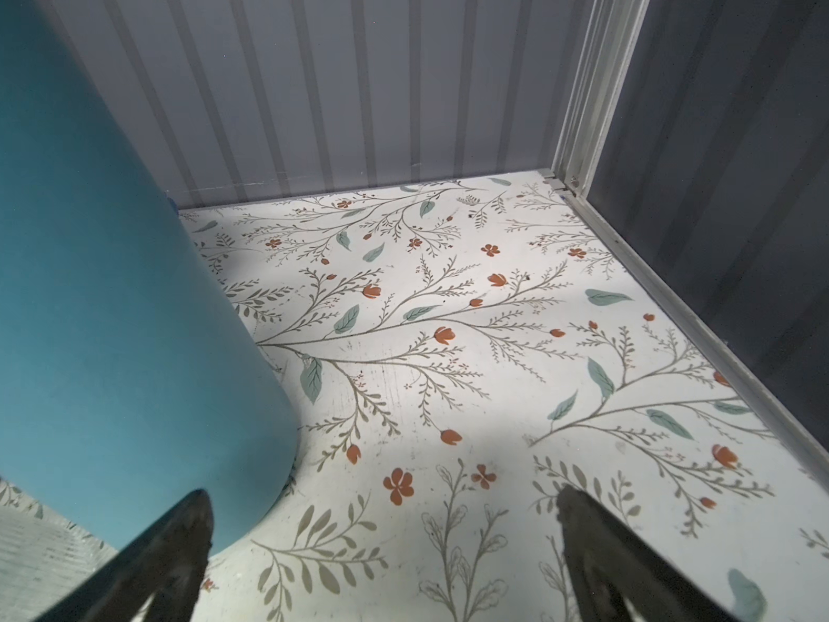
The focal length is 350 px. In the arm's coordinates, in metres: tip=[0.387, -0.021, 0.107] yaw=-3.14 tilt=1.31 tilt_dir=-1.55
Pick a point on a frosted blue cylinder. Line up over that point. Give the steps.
Frosted blue cylinder: pixel (87, 367)
Spot straight below the gripper: (395, 598)
Gap right in the picture ≈ -0.076 m
Gap up in the picture ≈ 0.023 m
Picture right, in the arm's axes = (cos(yaw), sin(yaw)) = (cos(-3.14), sin(-3.14)) = (-1.000, -0.002)
Picture up, in the arm's axes = (-sin(yaw), cos(yaw)) = (0.002, -1.000)
Move = gap right × picture right + gap up × picture up = -0.076 × (-1.000, -0.002) + 0.023 × (0.002, -1.000) = (0.076, -0.023) m
Goal = tip + move = (0.387, -0.021) + (0.076, -0.023) = (0.463, -0.044) m
Distance to move = √(0.076² + (-0.023)²) = 0.079 m
Lined up already (within 0.02 m)? 0.079 ≥ 0.02, so no
